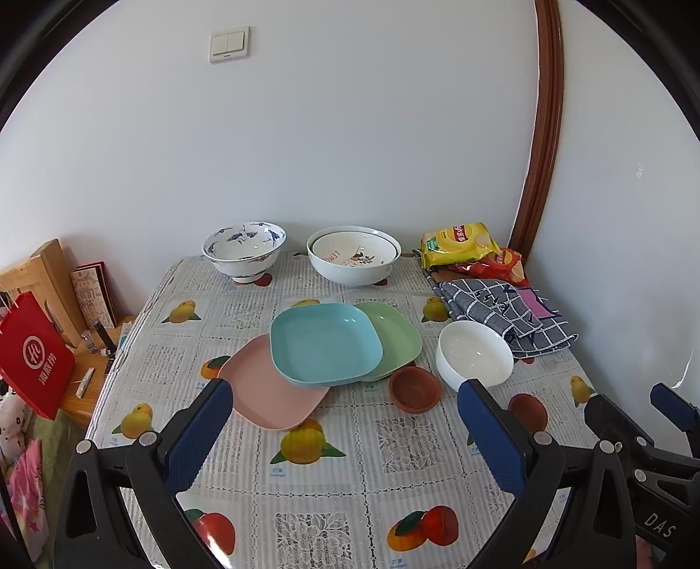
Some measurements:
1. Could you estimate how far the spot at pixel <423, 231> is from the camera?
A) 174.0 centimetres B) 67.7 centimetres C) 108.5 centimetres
B)
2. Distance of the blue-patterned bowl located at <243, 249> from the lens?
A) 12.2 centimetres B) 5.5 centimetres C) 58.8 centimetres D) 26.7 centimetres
C)
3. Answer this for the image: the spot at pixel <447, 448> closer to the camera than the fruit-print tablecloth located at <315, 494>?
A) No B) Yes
A)
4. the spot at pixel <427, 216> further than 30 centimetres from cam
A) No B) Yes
B)
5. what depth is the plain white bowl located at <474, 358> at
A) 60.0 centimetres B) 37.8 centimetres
B)
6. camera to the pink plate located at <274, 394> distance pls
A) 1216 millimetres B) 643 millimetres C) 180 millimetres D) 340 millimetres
D)
